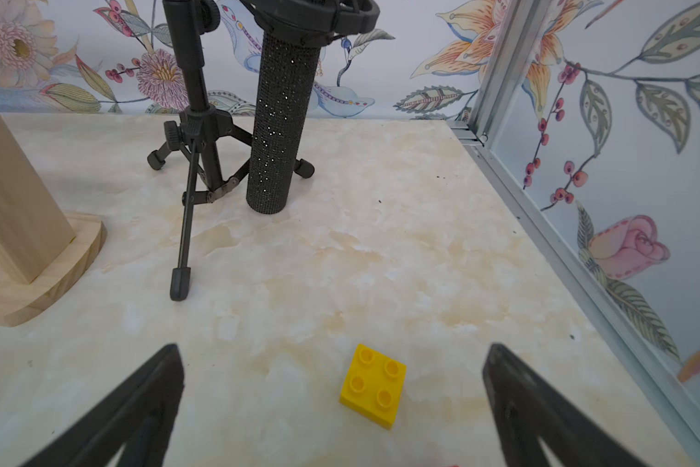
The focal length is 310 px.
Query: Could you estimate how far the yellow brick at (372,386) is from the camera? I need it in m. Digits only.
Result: 0.181
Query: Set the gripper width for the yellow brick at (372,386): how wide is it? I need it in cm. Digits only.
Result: 3.3
